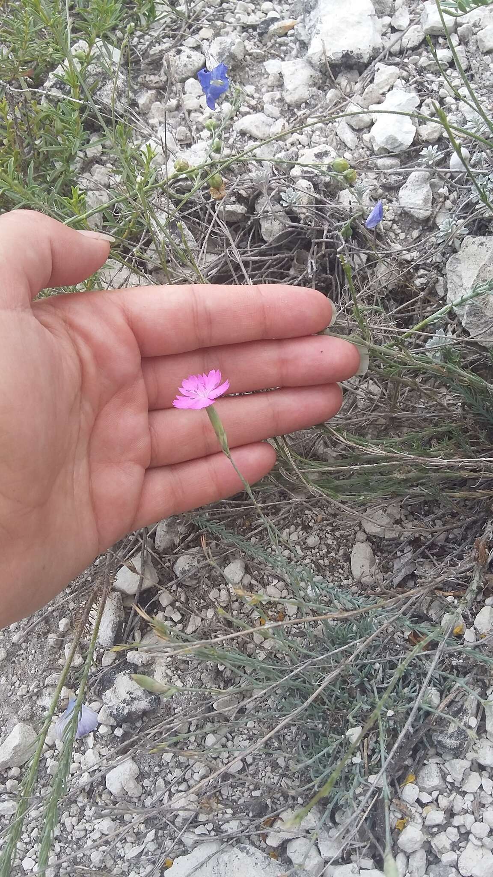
[request] Does the width of the white rock located at (394, 123) exceed 1.1 centimetres?
[reply] yep
[request] Between the slender flower stalk located at (206, 398) and the white rock located at (394, 123), which is further from where the shot was taken?
[reply] the white rock
